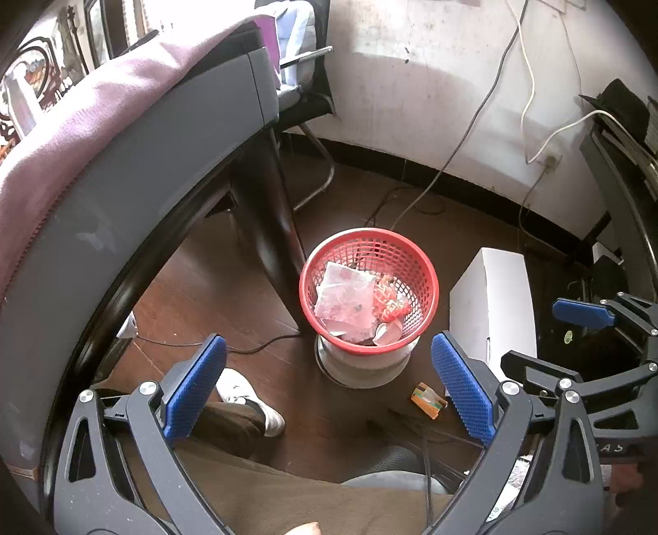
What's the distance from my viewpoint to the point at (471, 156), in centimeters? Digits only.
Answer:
77.5
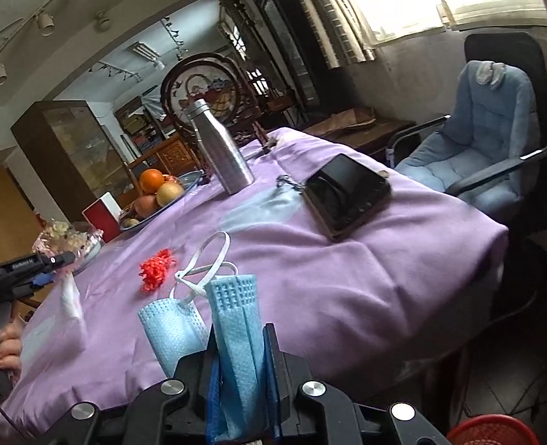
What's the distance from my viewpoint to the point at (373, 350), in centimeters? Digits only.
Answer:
18.7
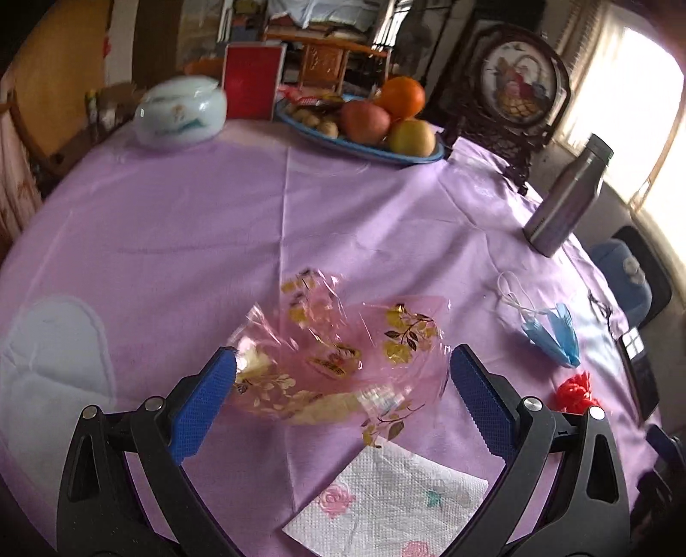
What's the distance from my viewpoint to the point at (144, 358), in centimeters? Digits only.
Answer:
11.7
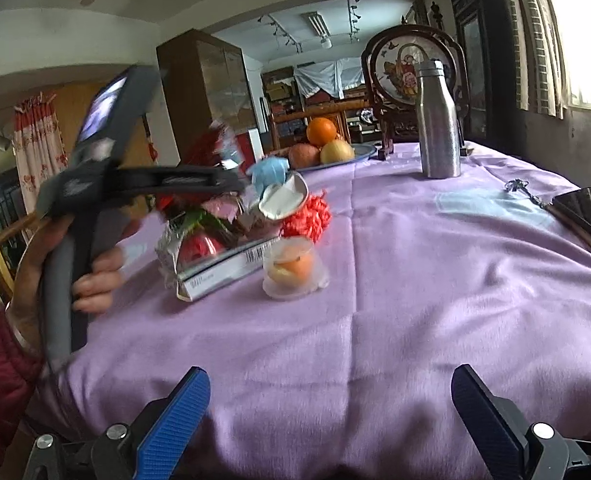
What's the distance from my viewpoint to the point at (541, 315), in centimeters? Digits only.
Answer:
12.9
